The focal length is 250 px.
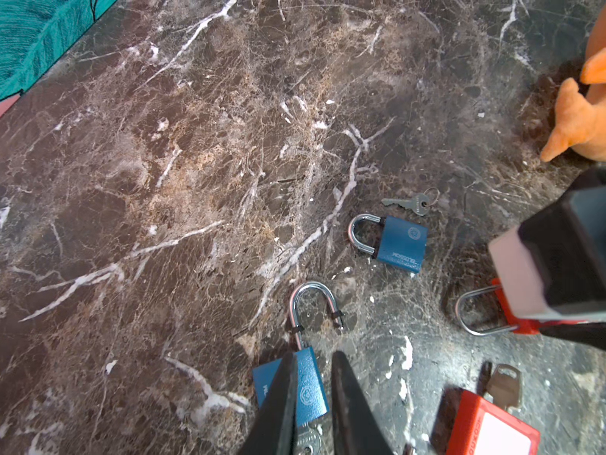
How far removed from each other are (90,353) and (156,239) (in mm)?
91

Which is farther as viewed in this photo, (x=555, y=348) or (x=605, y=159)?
(x=605, y=159)

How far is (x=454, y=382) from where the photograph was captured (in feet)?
0.60

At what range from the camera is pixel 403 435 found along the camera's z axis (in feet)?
0.57

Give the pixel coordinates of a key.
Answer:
[307,441]

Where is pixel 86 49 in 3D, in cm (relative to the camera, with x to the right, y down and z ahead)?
(-26.3, -20.3, 31.3)

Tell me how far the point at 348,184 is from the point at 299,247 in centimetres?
7.2

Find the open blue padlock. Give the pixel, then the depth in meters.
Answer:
(308, 388), 0.173 meters

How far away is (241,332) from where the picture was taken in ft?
0.66

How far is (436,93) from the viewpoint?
267 millimetres

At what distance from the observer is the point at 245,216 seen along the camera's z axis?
23.2 cm

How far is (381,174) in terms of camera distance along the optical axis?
239 mm

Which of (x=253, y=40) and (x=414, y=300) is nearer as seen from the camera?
(x=414, y=300)

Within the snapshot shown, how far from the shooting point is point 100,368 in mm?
199

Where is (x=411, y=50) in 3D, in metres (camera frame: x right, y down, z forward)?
(0.127, -0.194, 0.289)

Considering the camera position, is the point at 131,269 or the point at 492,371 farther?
the point at 131,269

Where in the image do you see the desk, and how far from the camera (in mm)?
[153,197], 243 mm

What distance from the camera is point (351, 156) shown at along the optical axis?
0.25 metres

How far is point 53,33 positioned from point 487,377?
58.0cm

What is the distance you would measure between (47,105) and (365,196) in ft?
1.17
